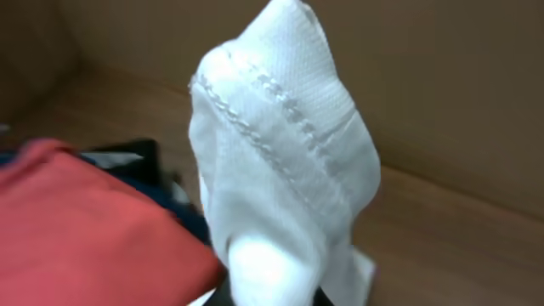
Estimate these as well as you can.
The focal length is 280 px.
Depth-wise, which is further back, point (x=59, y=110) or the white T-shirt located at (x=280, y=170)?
point (x=59, y=110)

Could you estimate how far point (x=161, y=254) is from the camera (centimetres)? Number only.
23

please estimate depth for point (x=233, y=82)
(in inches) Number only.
3

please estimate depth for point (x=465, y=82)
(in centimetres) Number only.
30

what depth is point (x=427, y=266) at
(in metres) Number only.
0.37

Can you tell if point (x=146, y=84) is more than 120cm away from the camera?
No.

